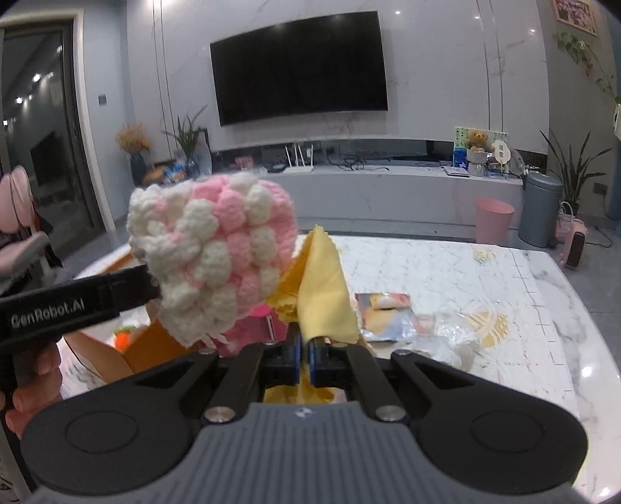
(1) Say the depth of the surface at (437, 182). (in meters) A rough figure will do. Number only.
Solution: 1.5
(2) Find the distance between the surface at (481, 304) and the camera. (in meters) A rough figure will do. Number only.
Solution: 0.4
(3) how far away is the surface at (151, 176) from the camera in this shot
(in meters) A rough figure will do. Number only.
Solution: 2.1
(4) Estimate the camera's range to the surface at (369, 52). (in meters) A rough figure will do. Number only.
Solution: 1.4
